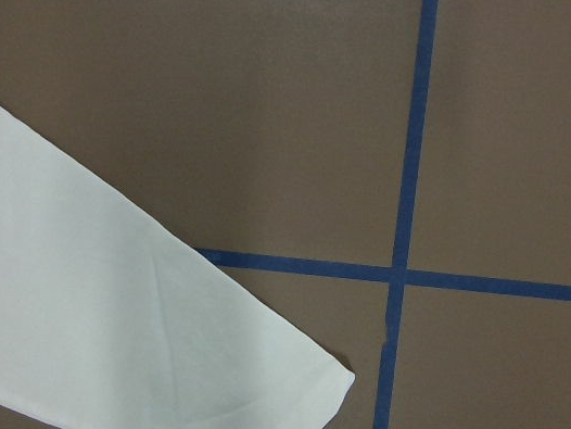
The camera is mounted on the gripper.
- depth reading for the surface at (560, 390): 12.7 inches
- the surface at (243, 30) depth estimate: 12.5 inches
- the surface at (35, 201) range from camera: 12.9 inches
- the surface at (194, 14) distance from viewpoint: 12.5 inches
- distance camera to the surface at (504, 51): 12.3 inches
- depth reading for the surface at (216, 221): 12.8 inches
